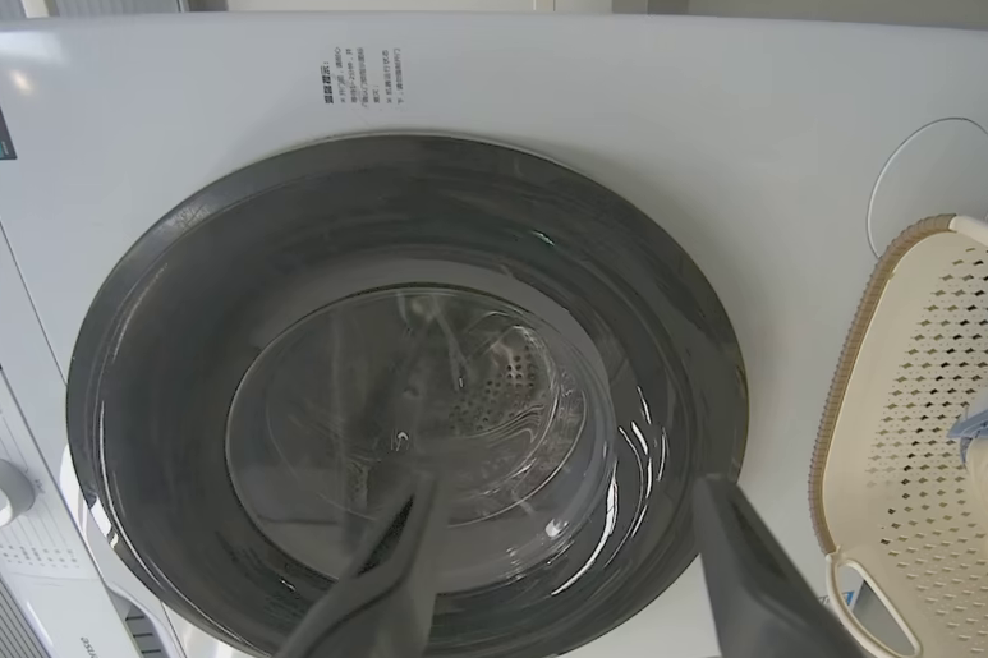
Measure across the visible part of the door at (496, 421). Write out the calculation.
Physical size ≈ 44.7 cm
Edge pixels: (79, 344), (740, 467)
Size in pixels = √((740 − 79)² + (467 − 344)²) = 672 px
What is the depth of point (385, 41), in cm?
34.8
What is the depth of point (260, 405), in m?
0.453
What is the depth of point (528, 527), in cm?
56.2
